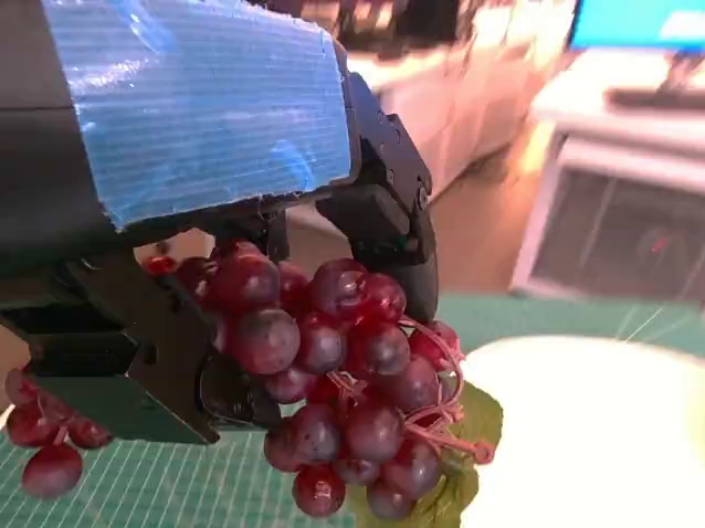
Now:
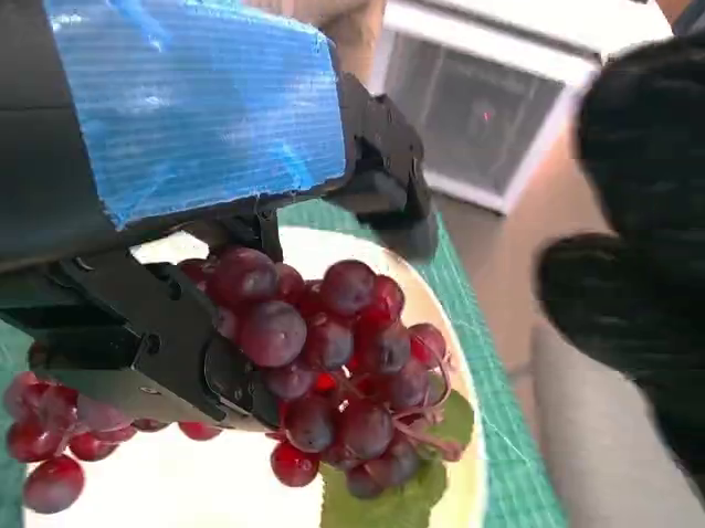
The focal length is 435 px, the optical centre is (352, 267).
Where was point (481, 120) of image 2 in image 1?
[653, 249]
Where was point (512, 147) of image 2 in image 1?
[696, 277]
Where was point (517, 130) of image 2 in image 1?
[702, 259]
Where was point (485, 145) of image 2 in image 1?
[661, 274]
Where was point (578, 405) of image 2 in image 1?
out of view
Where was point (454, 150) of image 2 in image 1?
[623, 279]
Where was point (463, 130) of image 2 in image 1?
[634, 259]
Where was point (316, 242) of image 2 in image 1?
[607, 357]
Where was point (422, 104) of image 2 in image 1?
[586, 233]
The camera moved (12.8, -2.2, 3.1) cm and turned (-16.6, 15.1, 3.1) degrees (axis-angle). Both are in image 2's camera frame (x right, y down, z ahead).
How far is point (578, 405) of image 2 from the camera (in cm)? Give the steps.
Match in image 1: out of view, so can't triangulate
Estimated depth ≈ 59.2 cm
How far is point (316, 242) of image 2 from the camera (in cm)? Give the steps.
Match in image 1: (607, 357)
Lens distortion: small
Corrected for the turn = (607, 357) rotated by (16.6, -15.1, -3.1) degrees = (469, 217)
Disparity in x = 469 - 316 = 153 px
Pixels from centre = 469 - 352 = 117 px
Depth = (focal length · move right - pixels from centre · move ahead) / disparity = (435 · 12.8 - 117 · 3.1) / 153 = (5568 - 362.7) / 153 = 5205.3 / 153 = 34.0 cm
